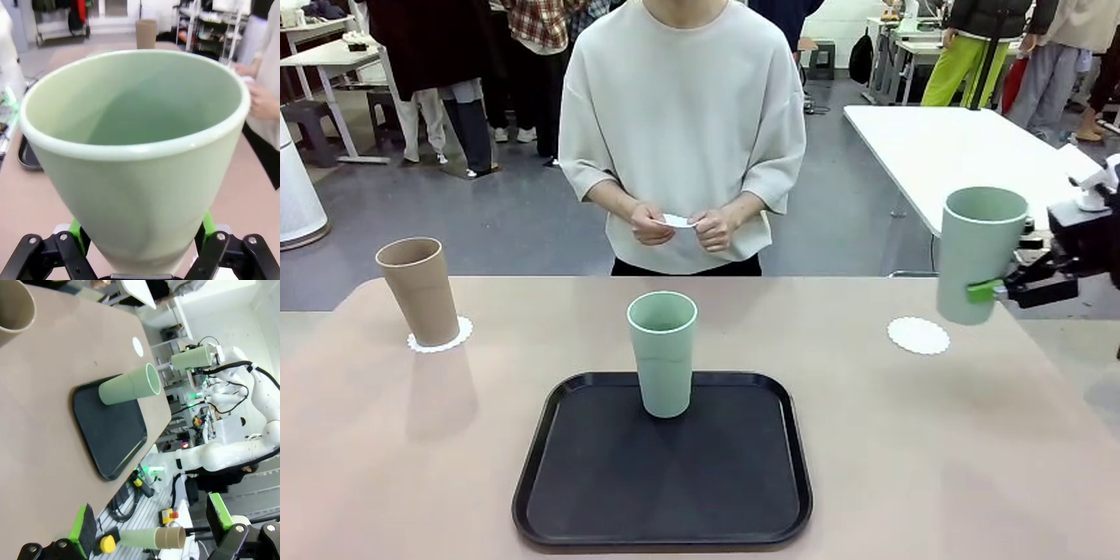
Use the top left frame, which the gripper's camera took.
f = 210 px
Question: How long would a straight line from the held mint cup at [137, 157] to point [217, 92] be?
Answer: Approx. 5.8 centimetres.

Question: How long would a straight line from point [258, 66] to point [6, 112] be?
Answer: Approx. 99.4 centimetres.

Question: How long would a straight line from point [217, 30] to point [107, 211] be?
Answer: Approx. 330.8 centimetres.

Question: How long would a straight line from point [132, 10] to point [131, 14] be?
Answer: Approx. 9.3 centimetres.

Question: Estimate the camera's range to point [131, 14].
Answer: Approx. 364.3 centimetres.

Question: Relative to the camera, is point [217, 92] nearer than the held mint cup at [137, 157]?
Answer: No.

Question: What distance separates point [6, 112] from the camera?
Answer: Approx. 77.7 centimetres.

